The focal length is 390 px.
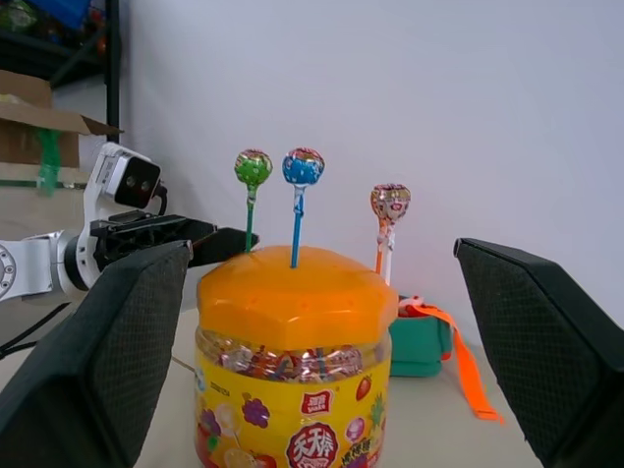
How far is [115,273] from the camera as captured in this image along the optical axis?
0.073 metres

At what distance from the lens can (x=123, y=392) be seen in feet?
0.208

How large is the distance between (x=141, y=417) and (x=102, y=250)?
219mm

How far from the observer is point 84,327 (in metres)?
0.060

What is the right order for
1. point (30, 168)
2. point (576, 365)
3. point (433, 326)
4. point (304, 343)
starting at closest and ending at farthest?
point (576, 365) → point (304, 343) → point (433, 326) → point (30, 168)

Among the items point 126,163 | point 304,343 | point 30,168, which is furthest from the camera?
point 30,168

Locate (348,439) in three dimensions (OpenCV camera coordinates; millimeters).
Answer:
(20, 110, 206)

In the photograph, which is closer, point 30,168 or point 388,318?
point 388,318

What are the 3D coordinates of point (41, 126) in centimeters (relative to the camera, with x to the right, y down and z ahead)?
(-63.7, -25.4, 89.4)

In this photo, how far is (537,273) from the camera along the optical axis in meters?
0.072

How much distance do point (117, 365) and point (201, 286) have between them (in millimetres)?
159

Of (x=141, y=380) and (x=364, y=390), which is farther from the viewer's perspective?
(x=364, y=390)

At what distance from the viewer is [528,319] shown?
0.233 ft

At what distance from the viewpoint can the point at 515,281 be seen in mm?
75

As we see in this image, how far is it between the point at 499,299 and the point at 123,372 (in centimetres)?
7.3

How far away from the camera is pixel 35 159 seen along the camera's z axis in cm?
92.1

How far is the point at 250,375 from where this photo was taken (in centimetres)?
19.4

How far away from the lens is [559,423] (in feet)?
0.212

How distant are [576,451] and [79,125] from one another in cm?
114.0

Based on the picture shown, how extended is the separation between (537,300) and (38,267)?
34.0 centimetres

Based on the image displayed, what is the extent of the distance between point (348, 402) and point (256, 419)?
0.048 m

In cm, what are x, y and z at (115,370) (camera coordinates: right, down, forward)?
(-3.2, 2.2, 6.1)

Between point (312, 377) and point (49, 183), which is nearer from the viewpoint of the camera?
point (312, 377)
